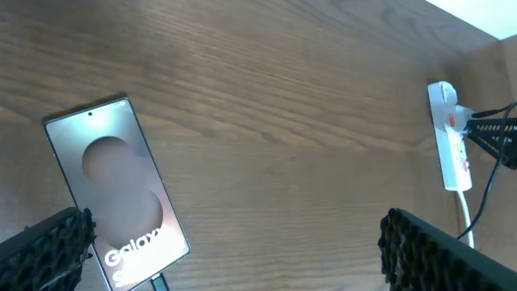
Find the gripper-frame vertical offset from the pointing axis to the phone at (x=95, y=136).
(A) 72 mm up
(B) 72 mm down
(B)
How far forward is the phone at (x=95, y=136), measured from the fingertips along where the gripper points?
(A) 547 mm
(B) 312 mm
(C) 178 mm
(C)
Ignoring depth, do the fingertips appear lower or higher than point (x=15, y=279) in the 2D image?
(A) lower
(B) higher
(B)
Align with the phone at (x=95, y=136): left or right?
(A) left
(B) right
(A)
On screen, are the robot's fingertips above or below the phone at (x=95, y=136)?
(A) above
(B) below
(B)
